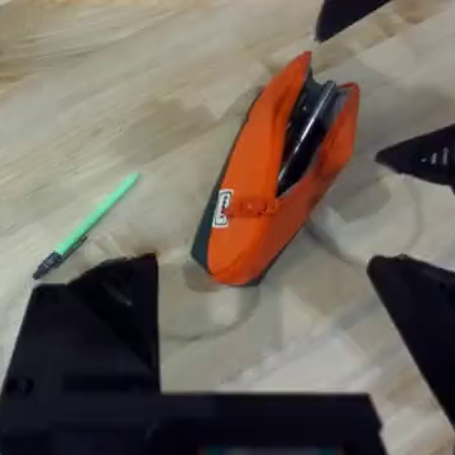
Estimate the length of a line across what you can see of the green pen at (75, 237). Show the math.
Physical size ~ 14.5 cm
Endpoints: (34, 278), (138, 177)
Size in pixels = sqrt((138 - 34)**2 + (278 - 177)**2) = 145 px
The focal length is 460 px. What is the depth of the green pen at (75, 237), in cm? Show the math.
Depth = focal length * physical size / size in pixels = 460 * 14.5 / 145 = 46.0 cm
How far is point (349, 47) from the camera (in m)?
0.52
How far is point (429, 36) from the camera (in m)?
0.54
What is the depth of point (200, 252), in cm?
45.3
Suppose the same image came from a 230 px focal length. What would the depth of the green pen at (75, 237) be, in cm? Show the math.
Depth = focal length * physical size / size in pixels = 230 * 14.5 / 145 = 23.0 cm
